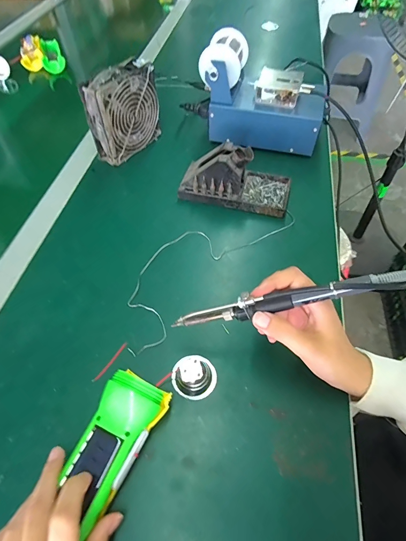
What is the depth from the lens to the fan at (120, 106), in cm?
52.2
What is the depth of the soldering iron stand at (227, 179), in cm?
46.9
